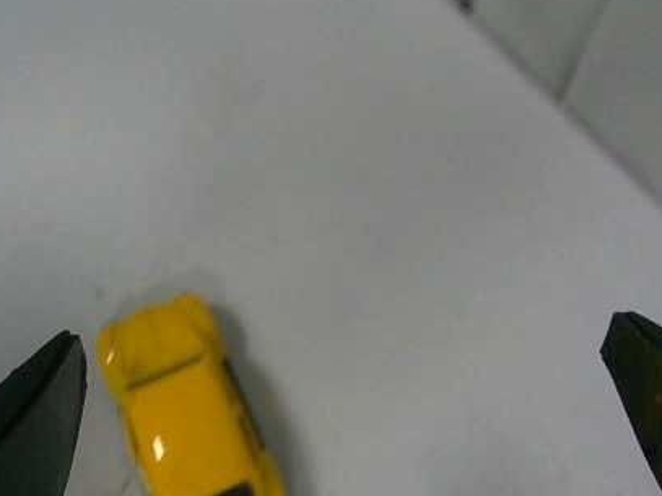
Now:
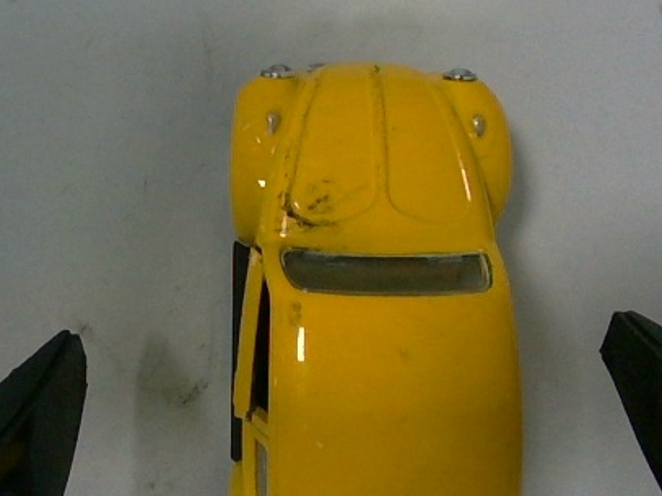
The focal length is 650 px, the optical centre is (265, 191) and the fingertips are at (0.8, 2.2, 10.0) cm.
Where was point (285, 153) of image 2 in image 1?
[118, 350]
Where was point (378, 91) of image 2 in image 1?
[148, 315]
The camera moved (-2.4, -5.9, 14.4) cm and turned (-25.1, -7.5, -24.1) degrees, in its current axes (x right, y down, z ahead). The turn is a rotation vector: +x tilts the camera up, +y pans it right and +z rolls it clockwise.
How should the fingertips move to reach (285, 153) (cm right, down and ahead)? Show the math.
Same point in image 1: (118, 350)
Lens distortion: small
With the camera's turn undone = (118, 350) rotated by (25.1, 7.5, 24.1) degrees = (212, 13)
Shift in y = 13 - 153 = -140 px
Pixels from centre = 13 - 191 = -178 px
Depth = (focal length · move down - pixels from centre · move ahead) / shift = (650 · (-5.9) - (-178) · 14.4) / (-140) = (-3835 - (-2563.2)) / (-140) = -1271.8 / (-140) = 9.1 cm
Right of the camera = (x - centre x) · depth / focal length = (285 - 265) · 9.1 / 650 = 0.3 cm
Down from the camera = (y - centre y) · depth / focal length = (153 - 191) · 9.1 / 650 = -0.5 cm
From the fingertips = (right, down, depth) - fingertips = (0.3, -0.5, 9.1) - (0.8, 2.2, 10.0) = (-0.5, -2.7, -0.9) cm
If I closed now, would that point be between the fingertips? no
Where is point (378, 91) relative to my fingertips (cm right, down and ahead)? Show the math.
Same point in image 1: (148, 315)
Lens distortion: small
With the camera's turn undone = (148, 315) rotated by (25.1, 7.5, 24.1) degrees = (251, -8)
Shift in x = 251 - 378 = -127 px
Pixels from centre = 251 - 265 = -14 px
Depth = (focal length · move right - pixels from centre · move ahead) / shift = (650 · (-2.4) - (-14) · 14.4) / (-127) = (-1560 - (-201.6)) / (-127) = -1358.4 / (-127) = 10.7 cm
Right of the camera = (x - centre x) · depth / focal length = (378 - 265) · 10.7 / 650 = 1.9 cm
Down from the camera = (y - centre y) · depth / focal length = (91 - 191) · 10.7 / 650 = -1.6 cm
From the fingertips = (right, down, depth) - fingertips = (1.9, -1.6, 10.7) - (0.8, 2.2, 10.0) = (1.1, -3.8, 0.7) cm
If I closed now, would that point be between the fingertips? no
